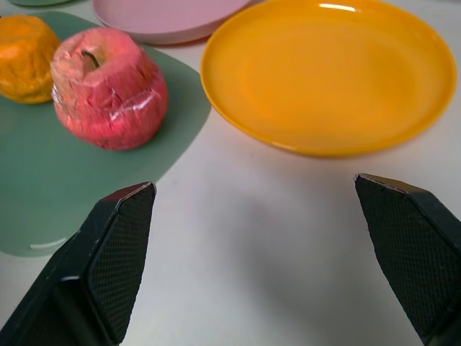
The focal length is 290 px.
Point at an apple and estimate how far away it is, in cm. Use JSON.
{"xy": [109, 88], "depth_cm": 16.8}
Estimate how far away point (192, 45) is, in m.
0.29
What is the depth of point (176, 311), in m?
0.16
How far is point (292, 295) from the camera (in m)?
0.15
